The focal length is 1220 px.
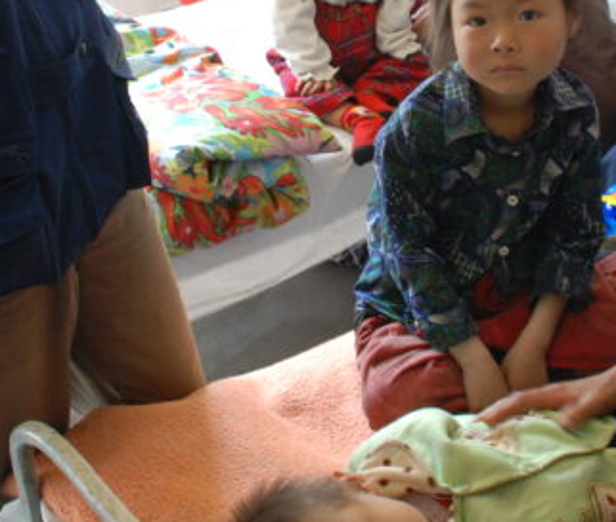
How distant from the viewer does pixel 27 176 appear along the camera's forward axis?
5.28 ft

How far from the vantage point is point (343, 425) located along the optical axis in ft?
6.22

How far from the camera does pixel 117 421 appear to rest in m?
1.84

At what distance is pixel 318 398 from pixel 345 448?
0.44 feet

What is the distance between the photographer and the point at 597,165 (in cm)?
184

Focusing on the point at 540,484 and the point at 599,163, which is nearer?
the point at 540,484

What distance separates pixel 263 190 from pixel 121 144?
97 cm

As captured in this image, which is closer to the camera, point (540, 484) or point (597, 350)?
point (540, 484)

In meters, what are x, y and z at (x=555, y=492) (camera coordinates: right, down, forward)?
(0.30, 0.28, 1.51)

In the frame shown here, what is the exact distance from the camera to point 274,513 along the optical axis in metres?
1.44

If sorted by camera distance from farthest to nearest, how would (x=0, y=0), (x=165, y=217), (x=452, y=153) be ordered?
(x=165, y=217)
(x=452, y=153)
(x=0, y=0)

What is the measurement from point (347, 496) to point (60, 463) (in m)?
0.35

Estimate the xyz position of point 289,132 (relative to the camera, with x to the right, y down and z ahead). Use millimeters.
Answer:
(-41, -291, 2760)

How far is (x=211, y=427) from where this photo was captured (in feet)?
5.97

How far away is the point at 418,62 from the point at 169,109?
0.66 metres

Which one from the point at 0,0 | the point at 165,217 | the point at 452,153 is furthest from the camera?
the point at 165,217

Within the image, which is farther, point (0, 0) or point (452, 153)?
point (452, 153)

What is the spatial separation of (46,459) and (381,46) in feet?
5.40

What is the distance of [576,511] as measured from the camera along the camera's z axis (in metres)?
1.50

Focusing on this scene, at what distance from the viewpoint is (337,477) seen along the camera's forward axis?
5.07 feet

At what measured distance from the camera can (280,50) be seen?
3.05 metres

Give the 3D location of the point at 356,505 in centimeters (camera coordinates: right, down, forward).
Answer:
(6, 28, 143)

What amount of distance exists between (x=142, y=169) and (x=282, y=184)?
0.95 meters
